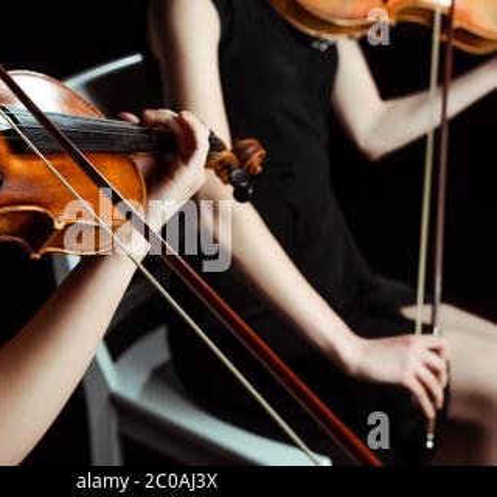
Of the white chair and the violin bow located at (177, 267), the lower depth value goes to the violin bow.
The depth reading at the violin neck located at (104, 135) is 1.5 m.
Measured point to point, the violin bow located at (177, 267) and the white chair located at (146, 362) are 0.6 m apart.
